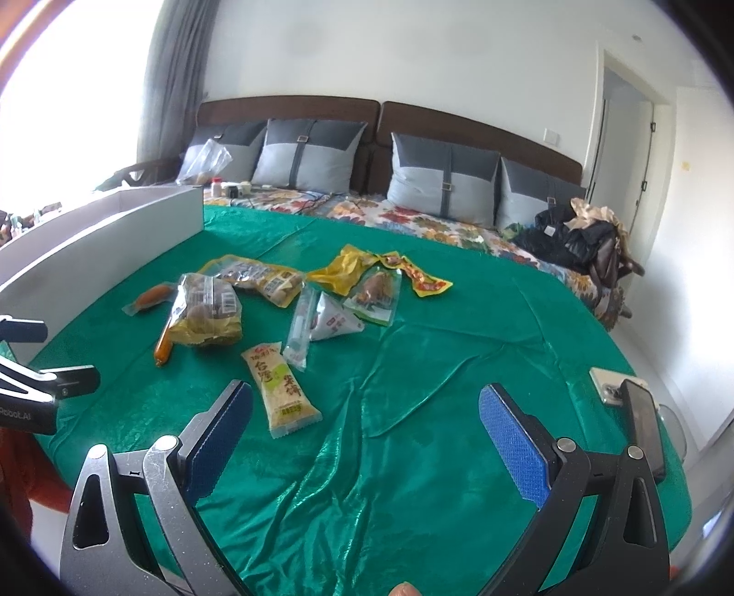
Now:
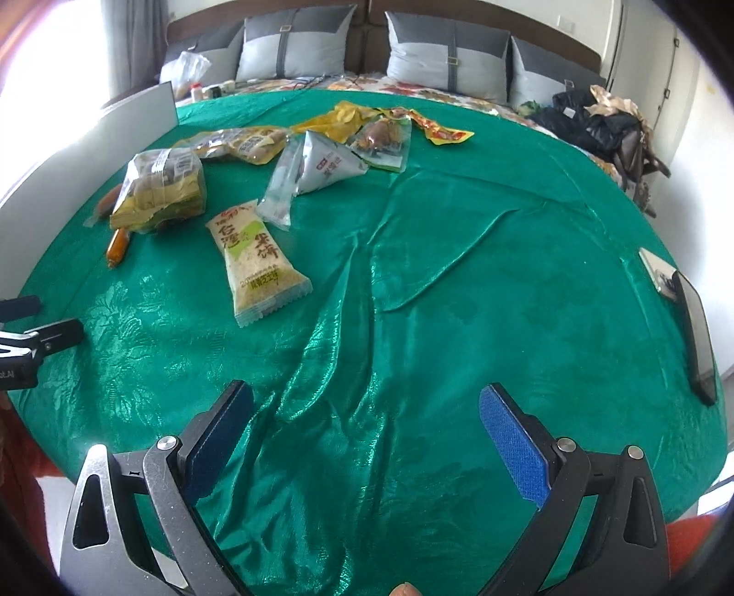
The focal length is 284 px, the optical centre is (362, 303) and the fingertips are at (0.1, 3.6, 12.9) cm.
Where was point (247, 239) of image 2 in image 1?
[278, 378]
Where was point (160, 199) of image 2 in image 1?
[210, 328]
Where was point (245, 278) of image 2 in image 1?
[277, 407]
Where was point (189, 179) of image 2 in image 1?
[233, 319]
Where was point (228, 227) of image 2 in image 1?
[262, 364]
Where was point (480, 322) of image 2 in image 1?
[433, 446]
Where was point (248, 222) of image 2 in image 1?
[277, 364]
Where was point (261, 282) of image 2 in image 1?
[289, 411]
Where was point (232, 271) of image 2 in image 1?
[268, 400]
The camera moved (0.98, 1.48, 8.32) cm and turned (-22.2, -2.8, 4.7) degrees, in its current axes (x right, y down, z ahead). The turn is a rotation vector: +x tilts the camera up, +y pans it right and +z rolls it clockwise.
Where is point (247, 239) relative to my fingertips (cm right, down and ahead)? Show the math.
In image 1: (278, 378)
Lens distortion: small
Without the rotation = (278, 378) rotated by (22.2, 2.8, -4.7) degrees = (297, 272)
Shift in x = 297 - 247 = 50 px
Pixels from centre = 297 - 362 = -65 px
Depth = (focal length * move right - pixels from centre * move ahead) / shift = (284 * 0.98 - (-65) * 8.32) / 50 = (278.32 - (-540.8)) / 50 = 819.12 / 50 = 16.4 cm
Right of the camera ≈ -7.2 cm
Down from the camera ≈ -4.0 cm
Offset = (right, down, depth) - fingertips = (-7.2, -4.0, 16.4) - (0.1, 3.6, 12.9) = (-7.3, -7.6, 3.5) cm
Between the fingers? no
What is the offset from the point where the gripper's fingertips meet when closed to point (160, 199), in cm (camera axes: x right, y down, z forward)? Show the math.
In image 1: (210, 328)
Lens distortion: too large to triangulate
Estimated depth ≈ 14.7 cm
Right of the camera ≈ -13.7 cm
Down from the camera ≈ -7.1 cm
Offset = (right, down, depth) - fingertips = (-13.7, -7.1, 14.7) - (0.1, 3.6, 12.9) = (-13.8, -10.7, 1.8) cm
Between the fingers? no
